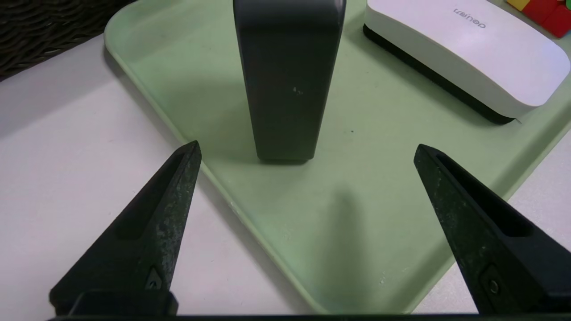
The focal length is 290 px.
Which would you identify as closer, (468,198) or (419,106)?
(468,198)

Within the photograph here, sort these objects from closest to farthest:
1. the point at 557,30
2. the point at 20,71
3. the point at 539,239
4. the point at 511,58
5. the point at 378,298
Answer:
1. the point at 539,239
2. the point at 378,298
3. the point at 511,58
4. the point at 20,71
5. the point at 557,30

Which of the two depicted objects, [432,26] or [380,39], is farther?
[380,39]

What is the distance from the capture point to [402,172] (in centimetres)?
16.8

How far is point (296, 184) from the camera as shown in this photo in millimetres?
164

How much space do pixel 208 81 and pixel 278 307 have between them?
0.15 m

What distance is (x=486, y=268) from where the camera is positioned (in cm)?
7.9

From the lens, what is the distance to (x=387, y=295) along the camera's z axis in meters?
0.14

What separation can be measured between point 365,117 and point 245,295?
0.416 feet

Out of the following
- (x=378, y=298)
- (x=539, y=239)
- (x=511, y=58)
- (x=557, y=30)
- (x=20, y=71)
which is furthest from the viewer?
(x=557, y=30)

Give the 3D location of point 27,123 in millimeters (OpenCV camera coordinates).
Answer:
(-165, -25, 182)

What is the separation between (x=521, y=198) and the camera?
0.541 ft

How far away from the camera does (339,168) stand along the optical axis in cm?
16.9

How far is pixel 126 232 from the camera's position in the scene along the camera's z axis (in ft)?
0.25

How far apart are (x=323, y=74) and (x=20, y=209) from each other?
179 mm

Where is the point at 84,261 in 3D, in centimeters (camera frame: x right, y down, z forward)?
(-4.7, 2.3, 6.7)

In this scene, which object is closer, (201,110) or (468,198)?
(468,198)

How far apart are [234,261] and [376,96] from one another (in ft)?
0.45

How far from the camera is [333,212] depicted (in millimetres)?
157

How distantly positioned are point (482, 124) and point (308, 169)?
0.12 m

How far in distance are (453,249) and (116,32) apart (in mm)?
245

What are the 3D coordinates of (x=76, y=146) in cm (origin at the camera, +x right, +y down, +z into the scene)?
(-12.8, -1.0, 17.5)

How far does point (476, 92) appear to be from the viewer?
177mm
